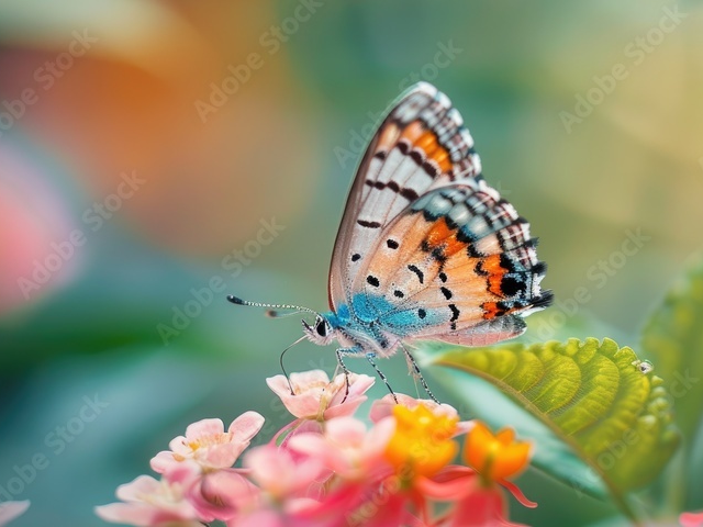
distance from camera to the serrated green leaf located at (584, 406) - 8cm
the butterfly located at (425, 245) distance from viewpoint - 10cm
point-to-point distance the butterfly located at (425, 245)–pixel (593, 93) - 6cm
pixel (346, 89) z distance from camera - 15cm
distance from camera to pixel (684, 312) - 9cm
